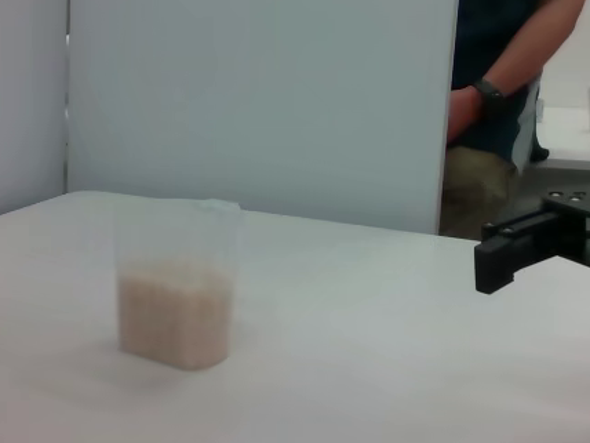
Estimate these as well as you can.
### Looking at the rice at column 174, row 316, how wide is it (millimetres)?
Approx. 60mm.

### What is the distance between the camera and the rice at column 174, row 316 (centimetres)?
Approx. 43.4cm.

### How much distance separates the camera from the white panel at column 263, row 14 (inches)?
Approx. 31.3in.

